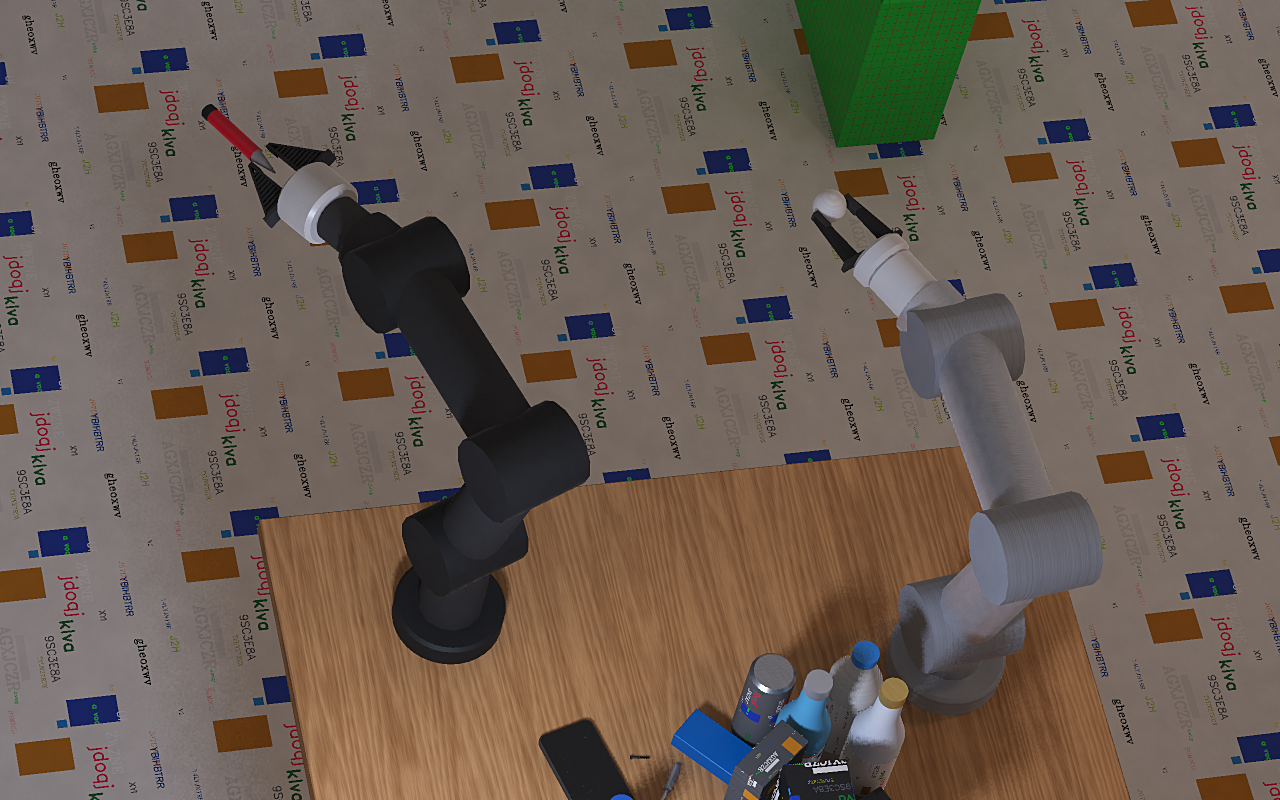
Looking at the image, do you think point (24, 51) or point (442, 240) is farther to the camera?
point (24, 51)

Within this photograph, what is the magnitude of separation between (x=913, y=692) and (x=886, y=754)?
19.3 cm

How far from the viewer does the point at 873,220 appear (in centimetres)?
545.9

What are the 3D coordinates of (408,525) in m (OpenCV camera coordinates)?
(-0.256, 0.139, 5.181)

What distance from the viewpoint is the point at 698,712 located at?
17.383 feet

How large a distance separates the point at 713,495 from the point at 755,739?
340mm

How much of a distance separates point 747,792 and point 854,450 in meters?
1.60

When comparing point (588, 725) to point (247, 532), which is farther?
point (247, 532)

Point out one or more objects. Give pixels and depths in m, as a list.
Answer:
- bottle (876, 739): 5.159 m
- plug (670, 780): 5.260 m

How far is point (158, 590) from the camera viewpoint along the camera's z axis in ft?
20.88

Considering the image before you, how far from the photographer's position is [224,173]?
266.07 inches

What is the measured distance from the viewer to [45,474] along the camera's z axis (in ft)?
21.12

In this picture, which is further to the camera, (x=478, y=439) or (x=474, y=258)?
(x=474, y=258)

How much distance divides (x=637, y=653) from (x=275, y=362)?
138.2 centimetres

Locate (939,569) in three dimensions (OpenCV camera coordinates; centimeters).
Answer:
(35.1, 19.8, 548.0)

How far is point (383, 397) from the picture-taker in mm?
6589

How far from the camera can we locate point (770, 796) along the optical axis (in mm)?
5147

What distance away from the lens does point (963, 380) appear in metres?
5.27
